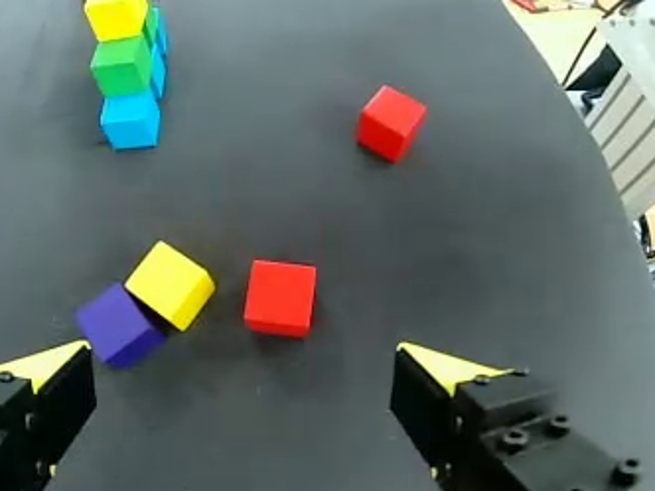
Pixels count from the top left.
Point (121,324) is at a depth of 7.0 inches.
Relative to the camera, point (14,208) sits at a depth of 8.8 inches.
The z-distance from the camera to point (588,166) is 10.9 inches.
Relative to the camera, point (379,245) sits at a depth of 9.4 inches.
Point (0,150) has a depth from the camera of 9.5 inches.
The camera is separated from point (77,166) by 9.5 inches.
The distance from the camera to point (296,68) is 11.3 inches.
